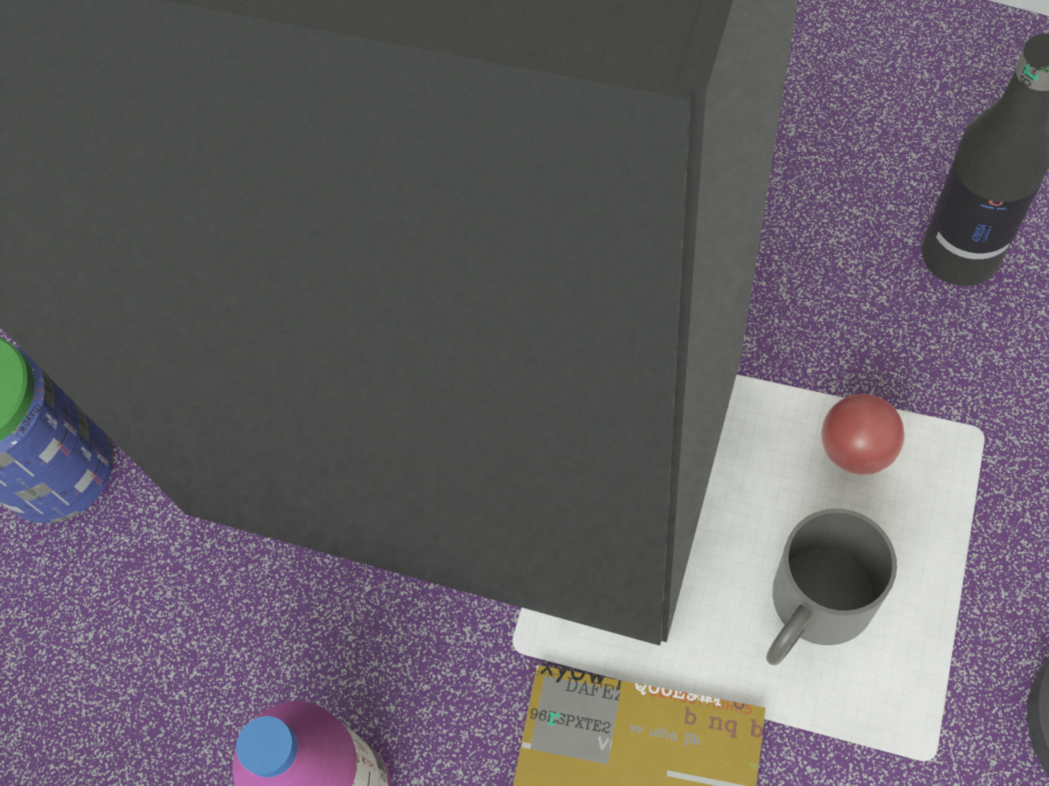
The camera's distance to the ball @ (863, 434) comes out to 85.4 cm.
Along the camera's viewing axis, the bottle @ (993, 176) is 83.1 cm out.
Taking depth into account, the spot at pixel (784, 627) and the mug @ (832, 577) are 9.1 cm apart.
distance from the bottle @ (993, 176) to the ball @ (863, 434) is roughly 19.0 cm
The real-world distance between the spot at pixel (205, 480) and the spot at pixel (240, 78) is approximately 48.6 cm.
